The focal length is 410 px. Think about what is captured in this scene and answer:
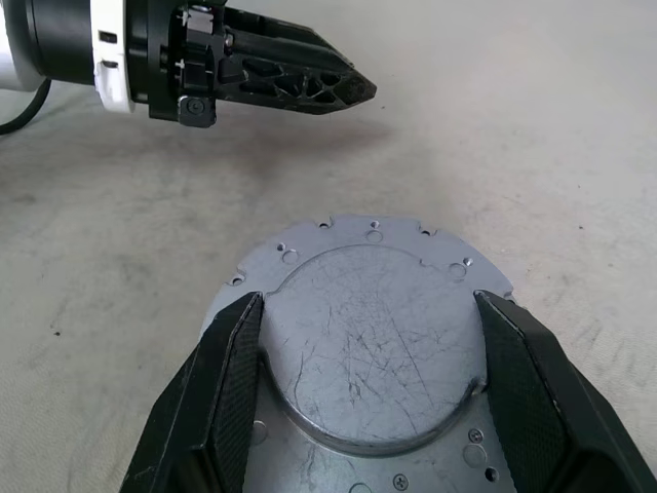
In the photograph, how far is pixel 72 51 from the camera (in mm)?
146

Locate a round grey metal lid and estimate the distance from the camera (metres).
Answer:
(372, 355), 0.096 metres

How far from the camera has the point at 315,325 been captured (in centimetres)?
10.2

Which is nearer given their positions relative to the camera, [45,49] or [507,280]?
[507,280]

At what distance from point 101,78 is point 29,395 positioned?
0.375 feet

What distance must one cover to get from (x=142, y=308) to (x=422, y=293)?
0.105m

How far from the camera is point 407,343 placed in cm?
9.8

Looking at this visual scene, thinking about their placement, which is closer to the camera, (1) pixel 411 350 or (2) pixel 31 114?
(1) pixel 411 350

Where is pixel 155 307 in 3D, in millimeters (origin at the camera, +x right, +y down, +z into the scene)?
(-63, 24, 152)

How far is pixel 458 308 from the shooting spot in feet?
0.340

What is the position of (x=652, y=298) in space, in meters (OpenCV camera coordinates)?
(0.120, 0.020, 0.146)

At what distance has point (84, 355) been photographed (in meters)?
0.140

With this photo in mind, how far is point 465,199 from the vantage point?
18.6 cm

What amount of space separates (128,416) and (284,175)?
12.3 cm

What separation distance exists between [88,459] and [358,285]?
9.5 cm

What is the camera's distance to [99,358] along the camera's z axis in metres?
0.139

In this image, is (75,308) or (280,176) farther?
(280,176)

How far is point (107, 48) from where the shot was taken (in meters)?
0.144
